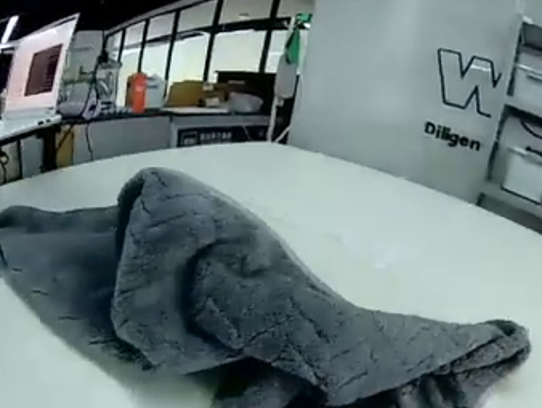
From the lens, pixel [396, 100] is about 2.382 m away.
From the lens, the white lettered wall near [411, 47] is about 2.254 m away.
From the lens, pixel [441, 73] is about 2.156 m away.
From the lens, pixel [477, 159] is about 2.075 m away.
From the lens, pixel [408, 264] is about 0.407 m away.
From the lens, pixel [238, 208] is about 0.230 m away.
